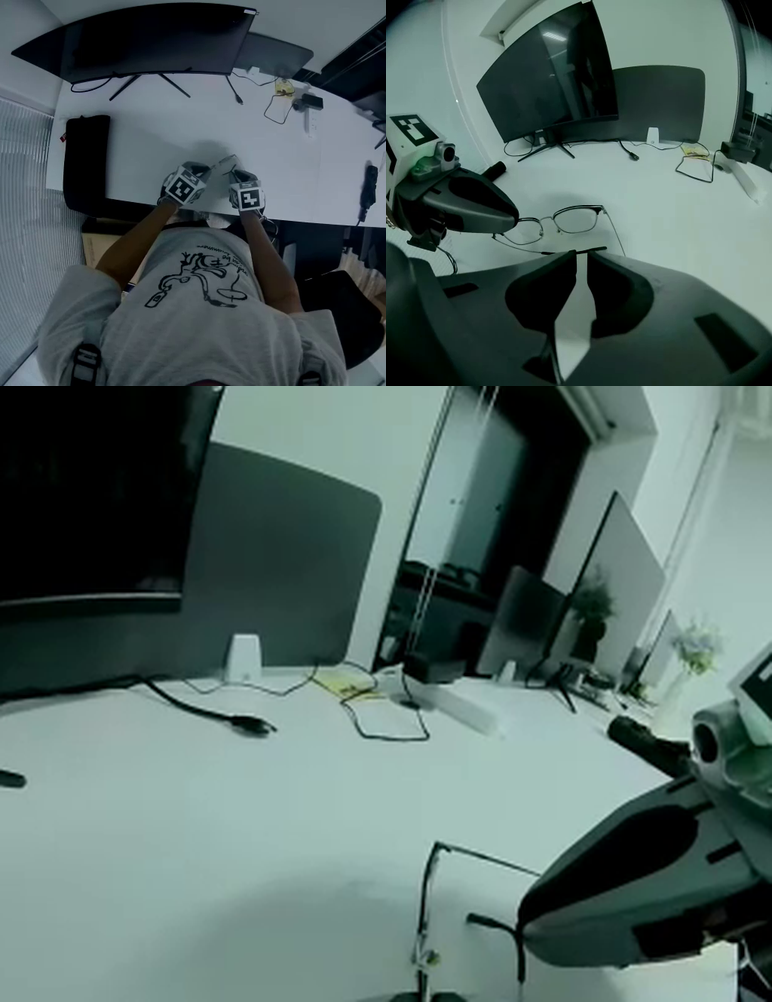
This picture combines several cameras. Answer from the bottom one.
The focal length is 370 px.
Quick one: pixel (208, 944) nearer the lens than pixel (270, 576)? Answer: yes
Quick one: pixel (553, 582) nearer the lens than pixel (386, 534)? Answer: no
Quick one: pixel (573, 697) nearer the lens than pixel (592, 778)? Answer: no
